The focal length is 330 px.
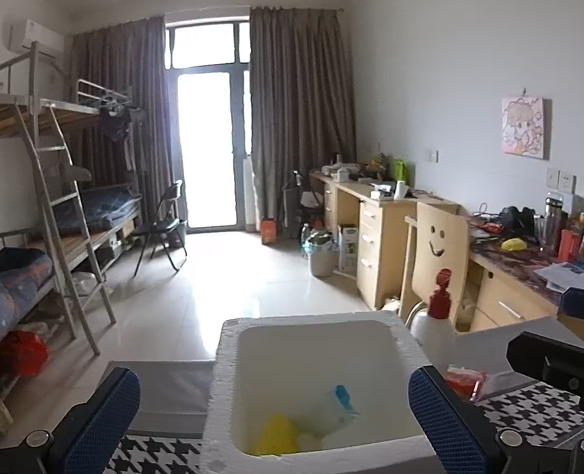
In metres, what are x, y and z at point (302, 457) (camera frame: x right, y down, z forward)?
(0.008, 0.122, 0.152)

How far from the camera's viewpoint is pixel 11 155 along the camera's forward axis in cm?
207.3

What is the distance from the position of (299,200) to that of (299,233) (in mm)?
347

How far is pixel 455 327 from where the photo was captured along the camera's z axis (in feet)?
3.624

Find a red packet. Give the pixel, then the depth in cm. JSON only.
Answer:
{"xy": [462, 377], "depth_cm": 38.6}

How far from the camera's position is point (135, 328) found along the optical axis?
1819mm

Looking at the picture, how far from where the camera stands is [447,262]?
1.117 meters

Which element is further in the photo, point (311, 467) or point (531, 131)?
point (531, 131)

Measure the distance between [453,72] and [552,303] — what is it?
167.0cm

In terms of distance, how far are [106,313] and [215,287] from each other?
85.3cm

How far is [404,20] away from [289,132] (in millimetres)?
1790

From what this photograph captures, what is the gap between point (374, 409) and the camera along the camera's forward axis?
0.943 ft

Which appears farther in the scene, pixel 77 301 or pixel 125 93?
pixel 125 93

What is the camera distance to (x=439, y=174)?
2.065 meters

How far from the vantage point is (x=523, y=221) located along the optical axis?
1.123 meters

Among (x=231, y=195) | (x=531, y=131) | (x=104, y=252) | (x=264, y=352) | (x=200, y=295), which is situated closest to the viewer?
(x=264, y=352)

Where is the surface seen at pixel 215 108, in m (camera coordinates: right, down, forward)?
(-0.849, -1.499, 3.492)

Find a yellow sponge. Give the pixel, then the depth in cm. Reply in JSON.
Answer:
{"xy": [276, 435], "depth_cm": 26.7}

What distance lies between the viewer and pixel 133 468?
0.264 m
